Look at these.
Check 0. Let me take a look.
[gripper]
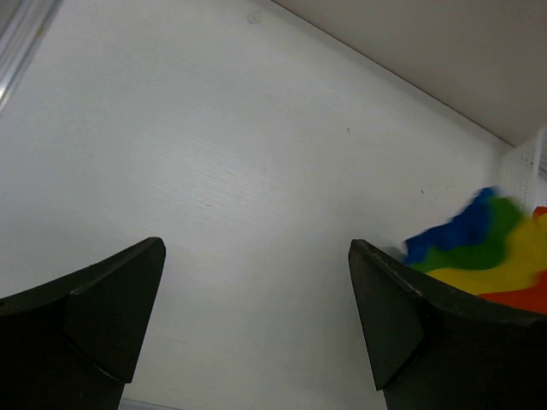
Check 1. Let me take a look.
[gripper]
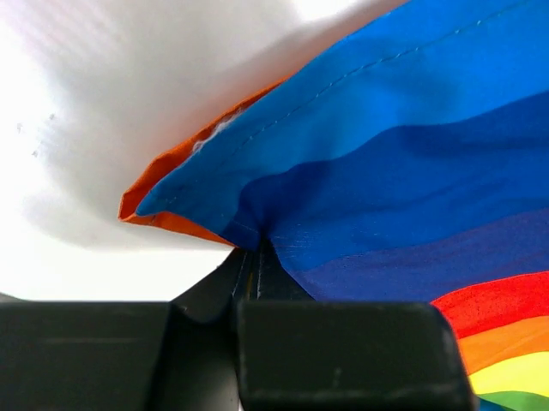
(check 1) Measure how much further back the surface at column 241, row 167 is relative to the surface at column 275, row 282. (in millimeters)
21
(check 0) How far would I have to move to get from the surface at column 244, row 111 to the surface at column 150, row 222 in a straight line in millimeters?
238
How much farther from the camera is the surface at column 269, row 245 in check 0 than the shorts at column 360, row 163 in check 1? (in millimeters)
442
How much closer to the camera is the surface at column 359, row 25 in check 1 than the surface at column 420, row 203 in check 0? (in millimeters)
602
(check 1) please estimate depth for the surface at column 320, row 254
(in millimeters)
156
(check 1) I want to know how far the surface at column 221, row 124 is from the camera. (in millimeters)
98
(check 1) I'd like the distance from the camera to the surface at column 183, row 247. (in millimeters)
150
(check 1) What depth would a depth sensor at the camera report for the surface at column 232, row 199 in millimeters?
128
